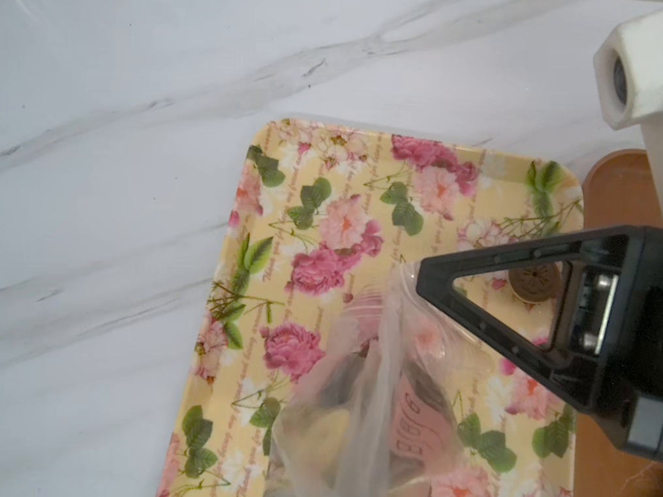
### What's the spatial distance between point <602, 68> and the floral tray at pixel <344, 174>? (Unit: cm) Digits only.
15.9

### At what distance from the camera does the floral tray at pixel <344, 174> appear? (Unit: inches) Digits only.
11.6

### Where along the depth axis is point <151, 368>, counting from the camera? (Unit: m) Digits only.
0.264

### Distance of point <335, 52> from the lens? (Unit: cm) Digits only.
33.4

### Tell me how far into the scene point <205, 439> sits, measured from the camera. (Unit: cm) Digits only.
24.6

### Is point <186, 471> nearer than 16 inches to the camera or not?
Yes

